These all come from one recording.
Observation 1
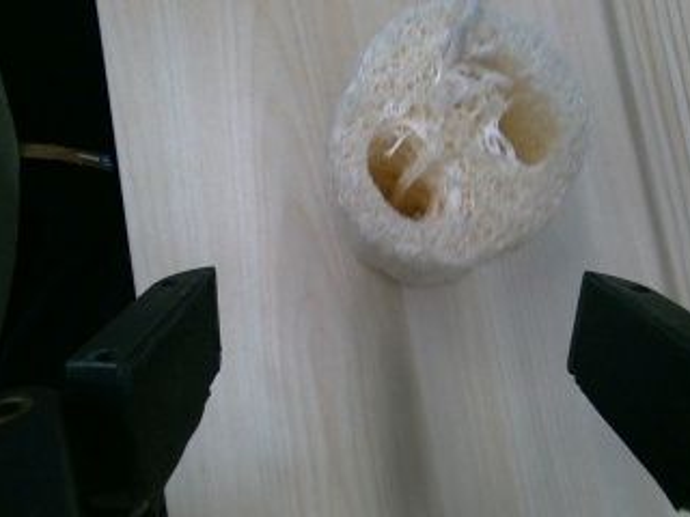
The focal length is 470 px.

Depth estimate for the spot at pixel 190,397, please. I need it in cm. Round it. roughly 8 centimetres
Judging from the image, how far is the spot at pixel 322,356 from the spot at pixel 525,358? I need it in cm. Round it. roughly 8 centimetres
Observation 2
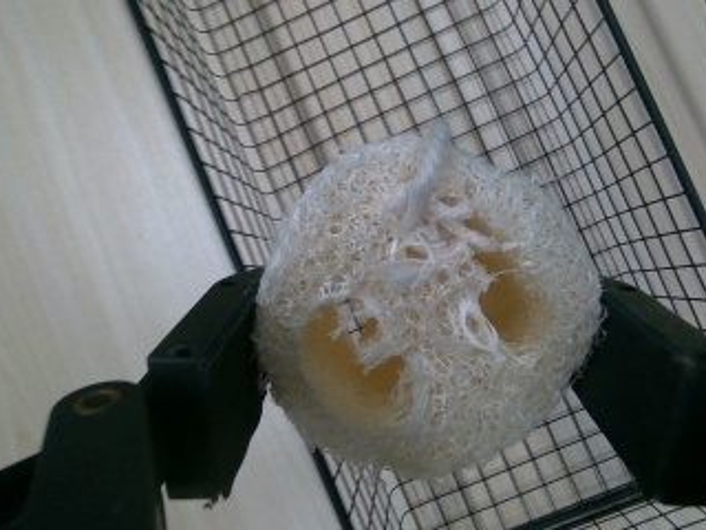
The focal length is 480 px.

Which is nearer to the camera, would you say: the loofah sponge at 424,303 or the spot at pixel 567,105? the loofah sponge at 424,303
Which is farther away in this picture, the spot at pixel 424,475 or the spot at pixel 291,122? the spot at pixel 291,122
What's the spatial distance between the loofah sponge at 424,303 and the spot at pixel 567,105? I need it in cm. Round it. roughly 18 centimetres
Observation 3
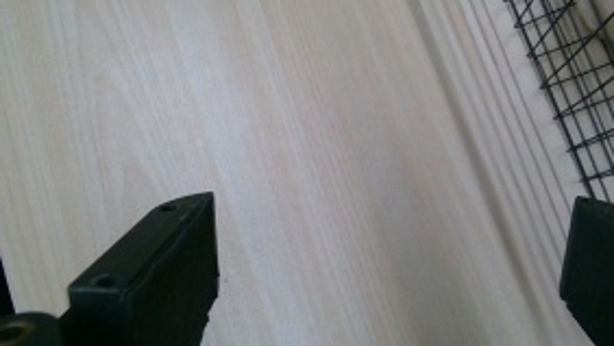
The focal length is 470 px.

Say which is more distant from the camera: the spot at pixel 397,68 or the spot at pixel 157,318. the spot at pixel 397,68
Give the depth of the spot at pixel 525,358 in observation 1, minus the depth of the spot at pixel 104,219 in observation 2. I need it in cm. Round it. -8 centimetres
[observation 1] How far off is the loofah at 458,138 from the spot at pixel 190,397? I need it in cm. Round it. roughly 7 centimetres
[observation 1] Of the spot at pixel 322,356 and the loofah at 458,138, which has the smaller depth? the loofah at 458,138
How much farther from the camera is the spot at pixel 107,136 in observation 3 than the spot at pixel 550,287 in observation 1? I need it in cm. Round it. 3 centimetres
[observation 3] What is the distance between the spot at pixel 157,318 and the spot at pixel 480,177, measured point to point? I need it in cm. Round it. roughly 15 centimetres
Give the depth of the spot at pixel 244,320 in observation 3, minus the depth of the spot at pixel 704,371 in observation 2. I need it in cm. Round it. 13 centimetres
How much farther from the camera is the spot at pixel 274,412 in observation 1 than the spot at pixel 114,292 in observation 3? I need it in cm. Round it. 12 centimetres
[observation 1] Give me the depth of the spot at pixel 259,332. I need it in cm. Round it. roughly 19 centimetres
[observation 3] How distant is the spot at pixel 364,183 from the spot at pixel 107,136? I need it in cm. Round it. roughly 12 centimetres
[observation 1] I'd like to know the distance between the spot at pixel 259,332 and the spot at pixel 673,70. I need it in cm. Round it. roughly 20 centimetres
